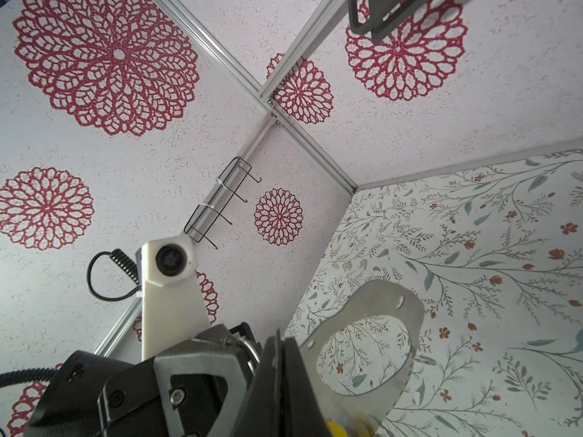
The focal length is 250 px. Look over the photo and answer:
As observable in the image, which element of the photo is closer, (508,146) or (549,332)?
(549,332)

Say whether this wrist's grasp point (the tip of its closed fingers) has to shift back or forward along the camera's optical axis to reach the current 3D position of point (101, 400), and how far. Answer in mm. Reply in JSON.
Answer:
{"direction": "forward", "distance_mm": 37}

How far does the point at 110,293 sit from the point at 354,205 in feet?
2.276

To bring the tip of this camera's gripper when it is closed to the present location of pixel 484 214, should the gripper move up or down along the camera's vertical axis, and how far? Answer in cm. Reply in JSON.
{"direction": "up", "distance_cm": 5.6}

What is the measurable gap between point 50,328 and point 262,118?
709 mm

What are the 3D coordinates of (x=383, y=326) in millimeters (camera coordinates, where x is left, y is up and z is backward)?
(-173, -191, -475)

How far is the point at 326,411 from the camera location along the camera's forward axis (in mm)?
463

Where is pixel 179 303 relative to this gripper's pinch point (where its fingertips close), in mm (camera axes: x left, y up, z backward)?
(78, -10, -83)

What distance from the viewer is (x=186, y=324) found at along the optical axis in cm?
17.8

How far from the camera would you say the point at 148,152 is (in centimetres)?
60.7

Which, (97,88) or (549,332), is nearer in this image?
(549,332)

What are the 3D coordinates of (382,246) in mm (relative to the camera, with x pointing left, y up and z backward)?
(-215, -62, -592)

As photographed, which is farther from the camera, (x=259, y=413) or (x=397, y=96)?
(x=397, y=96)

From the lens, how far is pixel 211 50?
673 mm

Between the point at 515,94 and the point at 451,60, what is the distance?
0.381ft

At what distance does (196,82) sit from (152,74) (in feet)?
0.359

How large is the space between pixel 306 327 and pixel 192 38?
0.800m

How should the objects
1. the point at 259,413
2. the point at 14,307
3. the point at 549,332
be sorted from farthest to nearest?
the point at 14,307 > the point at 549,332 > the point at 259,413

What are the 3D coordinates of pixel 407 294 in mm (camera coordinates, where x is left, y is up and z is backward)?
(-218, -134, -475)

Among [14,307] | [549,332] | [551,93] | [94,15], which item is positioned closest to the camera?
[549,332]

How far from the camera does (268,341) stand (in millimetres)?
88

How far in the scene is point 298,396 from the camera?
0.218 feet

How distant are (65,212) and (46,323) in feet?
0.739

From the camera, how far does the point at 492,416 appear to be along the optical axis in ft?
0.989

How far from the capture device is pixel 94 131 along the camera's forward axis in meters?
0.556

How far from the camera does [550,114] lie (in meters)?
0.418

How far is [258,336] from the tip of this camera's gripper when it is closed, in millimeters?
699
